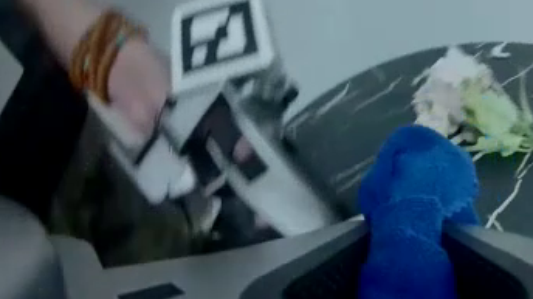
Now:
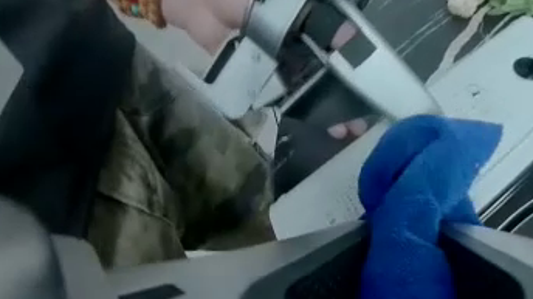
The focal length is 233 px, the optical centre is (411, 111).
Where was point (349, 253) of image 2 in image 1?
on the gripper
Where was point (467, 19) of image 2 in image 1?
hidden
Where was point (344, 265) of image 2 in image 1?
on the gripper
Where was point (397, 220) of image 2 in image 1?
on the gripper
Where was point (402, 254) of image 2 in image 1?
on the gripper
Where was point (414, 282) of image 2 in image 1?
on the gripper
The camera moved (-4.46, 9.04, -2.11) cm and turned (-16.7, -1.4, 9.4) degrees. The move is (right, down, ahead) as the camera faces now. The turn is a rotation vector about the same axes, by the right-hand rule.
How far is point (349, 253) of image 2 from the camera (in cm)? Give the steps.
In image 1: it moves with the camera, so can't triangulate
Depth ≈ 7.9 cm
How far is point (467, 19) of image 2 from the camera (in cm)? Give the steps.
In image 1: hidden, so can't triangulate
Depth ≈ 31.6 cm
